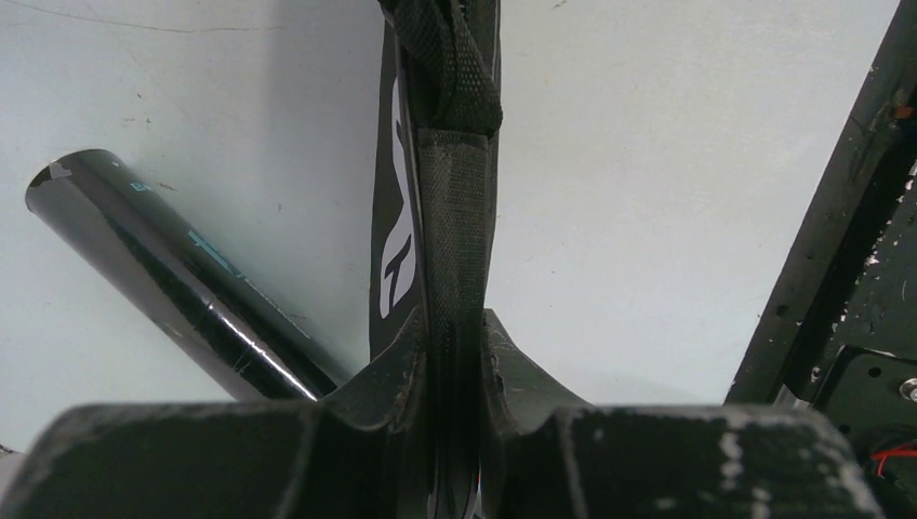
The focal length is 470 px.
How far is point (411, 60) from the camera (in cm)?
10.5
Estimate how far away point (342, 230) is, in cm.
33.6
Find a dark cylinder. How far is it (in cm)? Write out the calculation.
Pixel: (96, 204)
Edge pixels: (151, 319), (215, 249)
Apparent size = √((215 - 151)² + (319 - 249)²) = 95 px
Physical size ≈ 6.2 cm
Distance from the camera = focal length × physical size / apparent size = 470 × 6.2 / 95 = 30.7 cm
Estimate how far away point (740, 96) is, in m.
0.262
